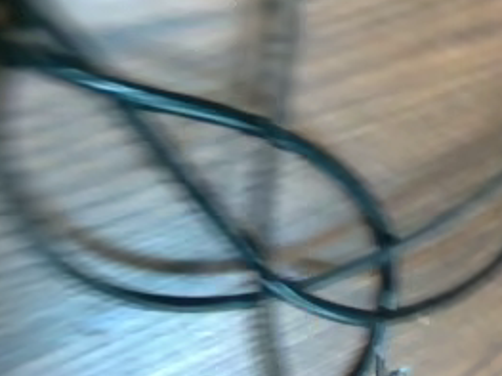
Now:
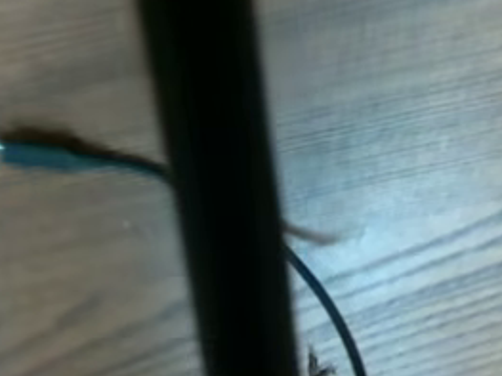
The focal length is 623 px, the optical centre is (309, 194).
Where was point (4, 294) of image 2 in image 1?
out of view
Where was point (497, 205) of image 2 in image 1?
[467, 363]
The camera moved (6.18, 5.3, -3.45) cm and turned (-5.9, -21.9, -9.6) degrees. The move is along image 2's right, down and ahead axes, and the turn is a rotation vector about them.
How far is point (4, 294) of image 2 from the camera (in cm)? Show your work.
Same point in image 1: out of view, so can't triangulate
Estimated depth ≈ 24.7 cm
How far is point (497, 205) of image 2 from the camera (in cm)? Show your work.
Same point in image 1: (467, 363)
Lens distortion: small
With the camera's turn undone = (467, 363) rotated by (5.9, 21.9, 9.6) degrees = (720, 369)
Disparity in x = 720 - 497 = 223 px
Pixels from centre = 720 - 309 = 411 px
Depth = (focal length × move right - pixels from centre × move ahead) / disparity = (623 × 6.18 - 411 × (-3.45)) / 223 = (3850.14 - (-1417.95)) / 223 = 5268.09 / 223 = 23.6 cm
